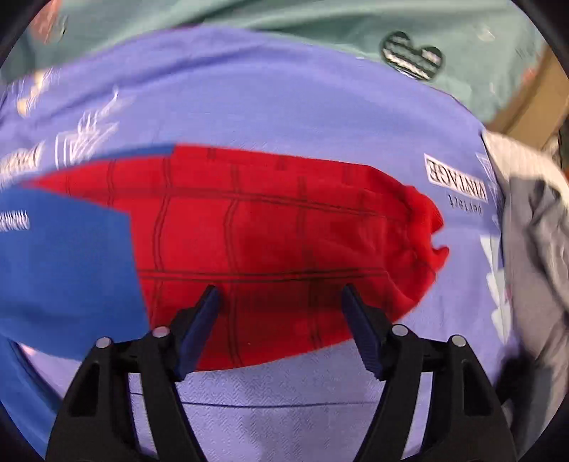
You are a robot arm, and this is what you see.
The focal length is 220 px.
the surface at x=185, y=86 depth beyond the surface at x=388, y=289 (cm)	5
front-most of the surface at x=131, y=75, the surface at x=189, y=204	surface at x=189, y=204
closer one (the surface at x=309, y=126, the red leg at x=284, y=231)	red leg at x=284, y=231
